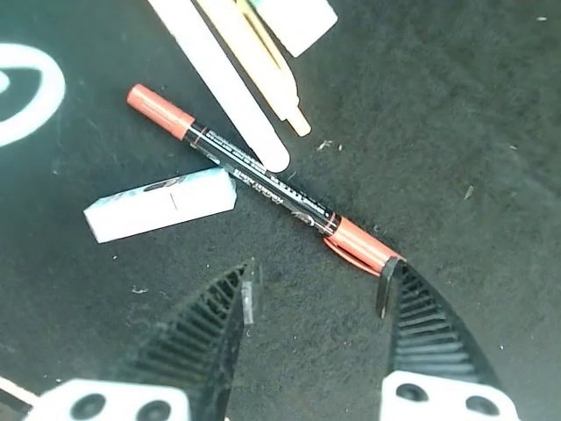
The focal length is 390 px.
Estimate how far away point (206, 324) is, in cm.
10.3
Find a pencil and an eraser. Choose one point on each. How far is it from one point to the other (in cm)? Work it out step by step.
Pencil: at (264, 61), depth ≈ 16.6 cm
Eraser: at (162, 204), depth ≈ 17.1 cm
Difference in the image plane ≈ 7.5 cm
Depth difference = 17.1 - 16.6 = 0.5 cm
Distance = √(difference in the image plane² + depth difference²) = √(7.5² + 0.5²) = 7.5 cm
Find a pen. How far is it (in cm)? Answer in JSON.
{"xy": [264, 180], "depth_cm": 18.1}
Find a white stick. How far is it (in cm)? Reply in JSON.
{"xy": [223, 83], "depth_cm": 16.7}
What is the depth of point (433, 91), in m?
0.176
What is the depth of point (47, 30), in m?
0.164
